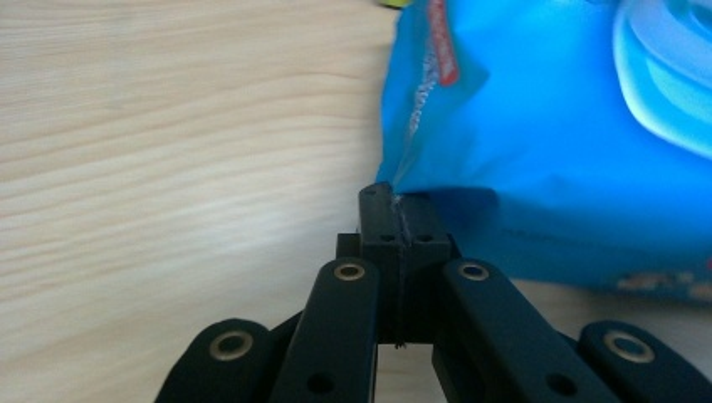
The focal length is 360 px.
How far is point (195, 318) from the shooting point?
0.421ft

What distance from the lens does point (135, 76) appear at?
18.2 cm

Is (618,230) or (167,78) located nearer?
(618,230)

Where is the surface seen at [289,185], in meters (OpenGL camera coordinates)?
(-0.027, 0.006, -0.152)

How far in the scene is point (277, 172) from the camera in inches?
6.09

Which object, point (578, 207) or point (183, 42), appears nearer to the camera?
point (578, 207)

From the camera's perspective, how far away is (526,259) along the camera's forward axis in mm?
107

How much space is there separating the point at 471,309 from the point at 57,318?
0.145m

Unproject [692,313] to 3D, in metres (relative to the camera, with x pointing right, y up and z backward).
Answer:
(0.112, -0.037, -0.120)

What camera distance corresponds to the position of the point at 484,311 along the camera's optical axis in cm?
6.2

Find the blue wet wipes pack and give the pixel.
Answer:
(539, 141)

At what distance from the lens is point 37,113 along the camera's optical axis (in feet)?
0.566

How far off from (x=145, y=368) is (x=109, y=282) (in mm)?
36

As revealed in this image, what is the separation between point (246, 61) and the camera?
0.606ft

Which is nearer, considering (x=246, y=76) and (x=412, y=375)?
(x=412, y=375)

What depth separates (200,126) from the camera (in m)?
0.167

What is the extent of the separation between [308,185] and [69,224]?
0.098m
